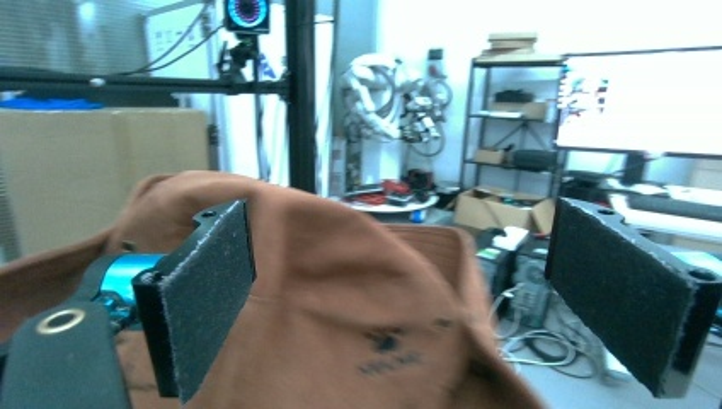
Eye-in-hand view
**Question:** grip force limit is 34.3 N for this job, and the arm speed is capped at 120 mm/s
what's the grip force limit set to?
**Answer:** 34.3 N

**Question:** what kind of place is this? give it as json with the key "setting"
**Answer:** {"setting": "cluttered lab or workshop"}

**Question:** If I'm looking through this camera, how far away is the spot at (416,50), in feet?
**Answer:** 11.2 feet

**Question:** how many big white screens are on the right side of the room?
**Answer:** just one

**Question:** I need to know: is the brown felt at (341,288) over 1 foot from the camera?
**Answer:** no

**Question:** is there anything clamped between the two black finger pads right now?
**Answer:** doesn't look like it, the pads are wide open

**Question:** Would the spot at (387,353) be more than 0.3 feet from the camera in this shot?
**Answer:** yes

